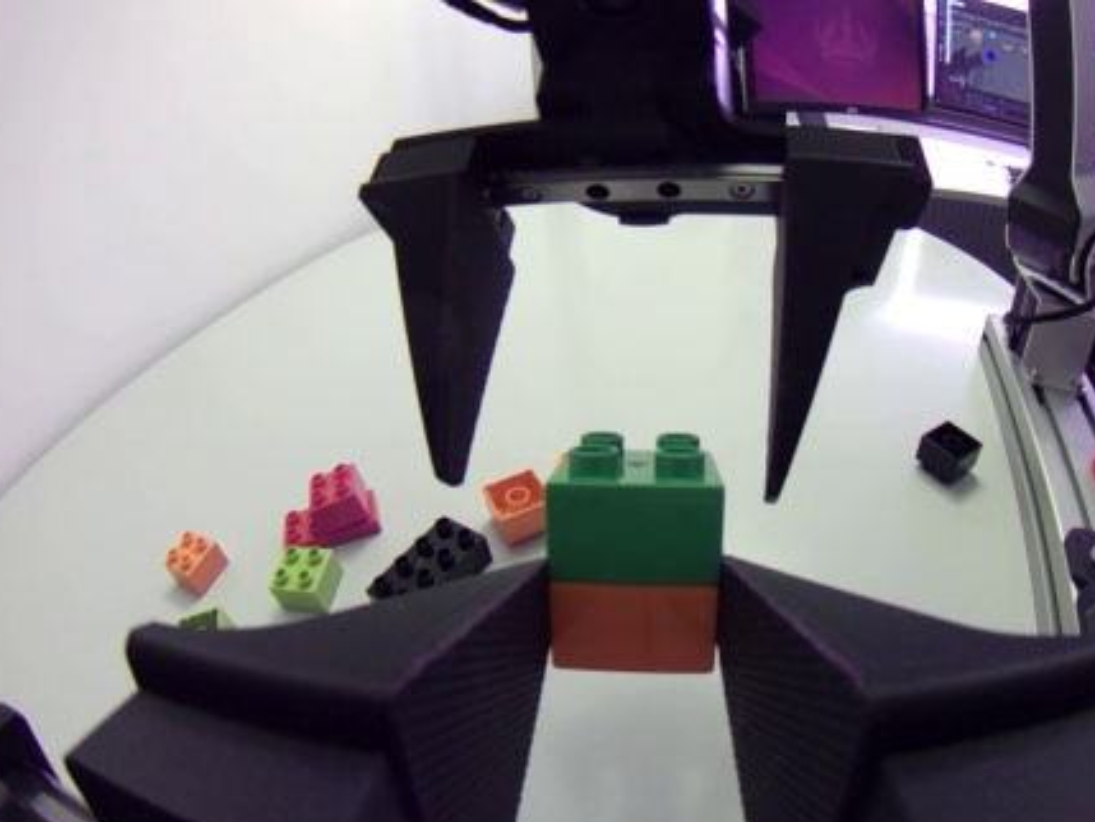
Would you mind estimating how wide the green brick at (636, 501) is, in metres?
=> 0.032 metres
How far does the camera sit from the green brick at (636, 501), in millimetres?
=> 103 millimetres
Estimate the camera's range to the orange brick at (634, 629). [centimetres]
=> 10.6 centimetres
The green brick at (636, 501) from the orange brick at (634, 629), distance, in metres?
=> 0.026 metres
